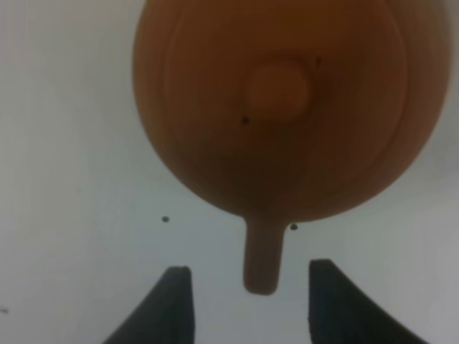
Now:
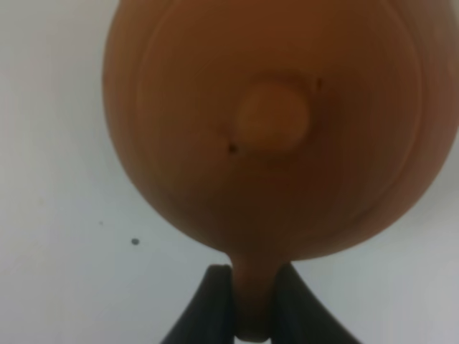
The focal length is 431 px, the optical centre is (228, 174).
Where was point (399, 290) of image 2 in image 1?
[415, 248]
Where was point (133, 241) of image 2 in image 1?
[164, 218]
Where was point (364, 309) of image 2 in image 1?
[383, 269]
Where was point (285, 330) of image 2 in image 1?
on the gripper
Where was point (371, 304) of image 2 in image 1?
[390, 264]
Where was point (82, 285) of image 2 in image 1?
[121, 265]
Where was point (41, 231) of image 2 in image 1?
[81, 217]
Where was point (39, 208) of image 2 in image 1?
[78, 197]
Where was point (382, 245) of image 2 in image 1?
[396, 206]
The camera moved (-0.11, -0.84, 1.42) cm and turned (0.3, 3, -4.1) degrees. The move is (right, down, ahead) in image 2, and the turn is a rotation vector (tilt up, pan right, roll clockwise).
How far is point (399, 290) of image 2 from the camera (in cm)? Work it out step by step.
In image 1: (415, 248)
Lens distortion: small
Corrected for the turn = (415, 248) rotated by (-0.3, -3, 4.1) degrees = (383, 261)
Disparity in y = 261 - 290 = -29 px
Pixels from centre = 261 - 174 = 87 px
Depth = (focal length * move down - pixels from centre * move ahead) / disparity = (431 * (-0.84) - 87 * 1.42) / (-29) = (-362.04 - 123.54) / (-29) = -485.58 / (-29) = 16.7 cm
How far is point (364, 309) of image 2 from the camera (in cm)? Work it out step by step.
In image 1: (383, 269)
Lens distortion: small
Corrected for the turn = (383, 269) rotated by (-0.3, -3, 4.1) degrees = (351, 280)
Disparity in y = 280 - 309 = -29 px
Pixels from centre = 280 - 174 = 106 px
Depth = (focal length * move down - pixels from centre * move ahead) / disparity = (431 * (-0.84) - 106 * 1.42) / (-29) = (-362.04 - 150.52) / (-29) = -512.56 / (-29) = 17.7 cm
